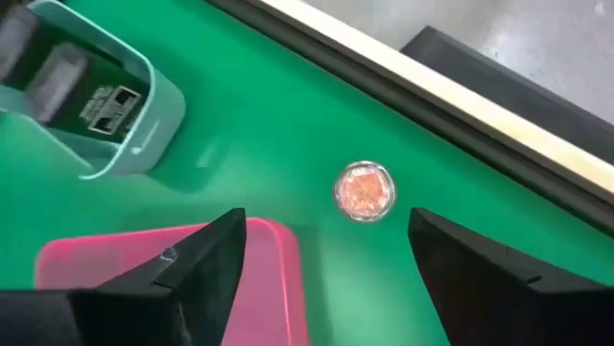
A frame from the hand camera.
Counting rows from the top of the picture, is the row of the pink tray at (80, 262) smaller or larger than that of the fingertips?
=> larger
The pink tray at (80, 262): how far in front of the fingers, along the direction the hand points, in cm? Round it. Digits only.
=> 11
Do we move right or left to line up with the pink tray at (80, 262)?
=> left
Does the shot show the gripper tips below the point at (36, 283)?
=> no
